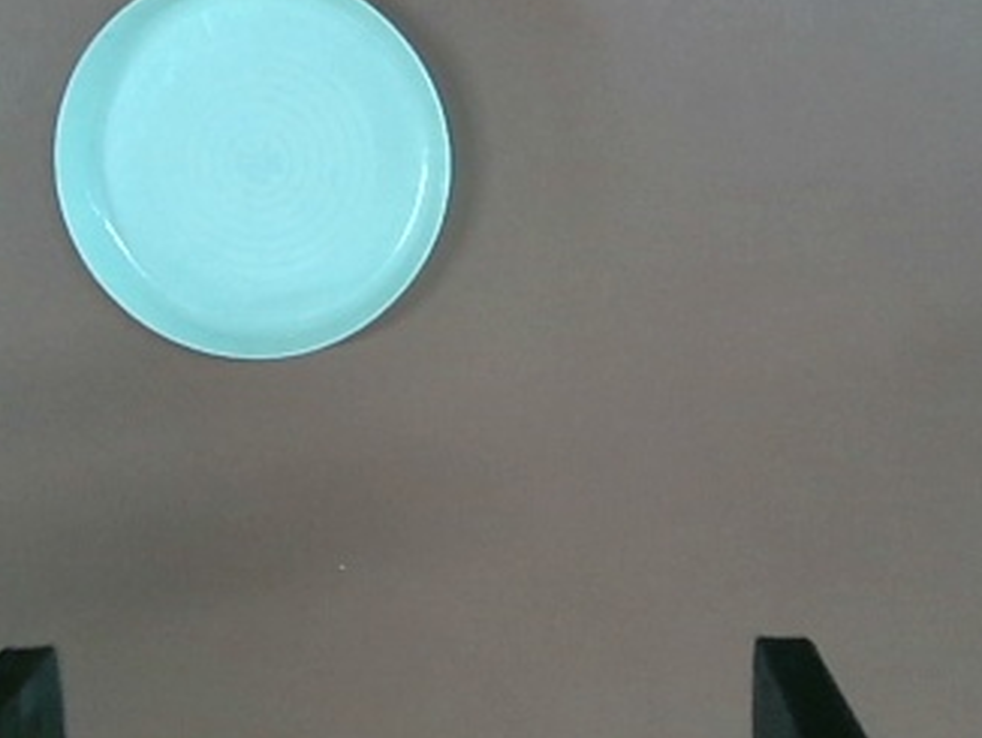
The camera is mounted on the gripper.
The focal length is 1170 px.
the plate seen at (254, 149) forward distance from tips along the approach axis ... 401 millimeters.
wrist frame vert delta from the gripper's centerline to the plate seen at (254, 149) ... Up: 63 millimeters.
the plate seen at (254, 149) sideways distance from gripper ... Left: 102 millimeters.
